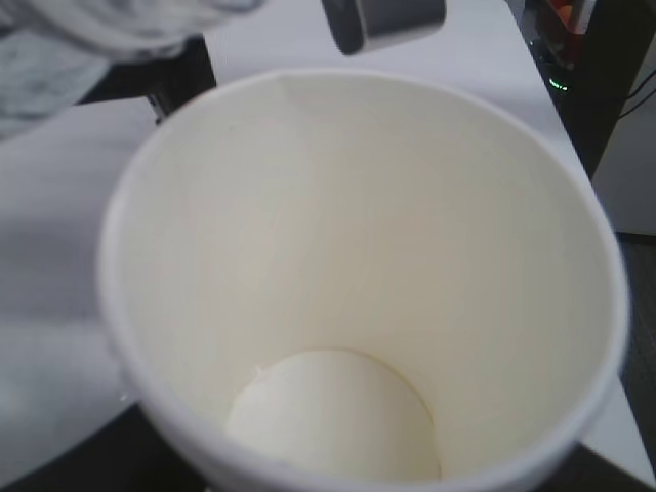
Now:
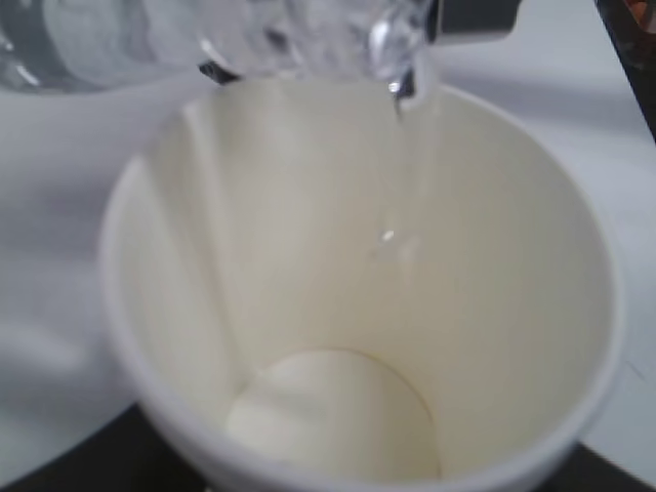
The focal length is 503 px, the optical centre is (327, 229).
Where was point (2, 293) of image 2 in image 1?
out of view
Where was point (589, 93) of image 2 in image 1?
[511, 102]
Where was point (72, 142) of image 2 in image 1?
out of view
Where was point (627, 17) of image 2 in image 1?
[555, 20]
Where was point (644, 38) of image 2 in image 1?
[572, 39]
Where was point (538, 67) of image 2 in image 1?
[463, 80]
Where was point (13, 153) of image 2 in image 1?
out of view
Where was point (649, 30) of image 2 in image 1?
[576, 31]
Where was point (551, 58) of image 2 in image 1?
[475, 71]
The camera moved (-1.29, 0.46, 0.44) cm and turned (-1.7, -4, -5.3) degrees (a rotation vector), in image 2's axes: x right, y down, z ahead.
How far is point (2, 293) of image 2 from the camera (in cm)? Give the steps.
Match in image 1: out of view, so can't triangulate
Estimated depth ≈ 20.5 cm
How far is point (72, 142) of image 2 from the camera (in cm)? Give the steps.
Match in image 1: out of view, so can't triangulate
Estimated depth ≈ 27.8 cm
